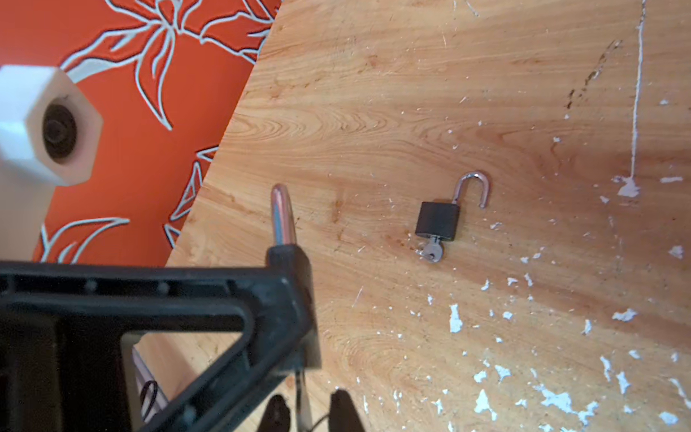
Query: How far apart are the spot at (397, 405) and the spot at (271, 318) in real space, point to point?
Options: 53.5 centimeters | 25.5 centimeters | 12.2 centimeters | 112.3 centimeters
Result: 25.5 centimeters
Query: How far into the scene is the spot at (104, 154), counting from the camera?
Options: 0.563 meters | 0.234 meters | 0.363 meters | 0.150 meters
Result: 0.563 meters
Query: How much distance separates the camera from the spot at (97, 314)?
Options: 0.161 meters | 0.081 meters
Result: 0.081 meters
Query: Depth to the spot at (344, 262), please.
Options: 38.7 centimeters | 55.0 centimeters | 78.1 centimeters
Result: 38.7 centimeters
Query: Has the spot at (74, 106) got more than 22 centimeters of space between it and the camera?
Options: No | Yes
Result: No
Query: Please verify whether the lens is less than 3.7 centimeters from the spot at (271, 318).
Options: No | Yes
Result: No
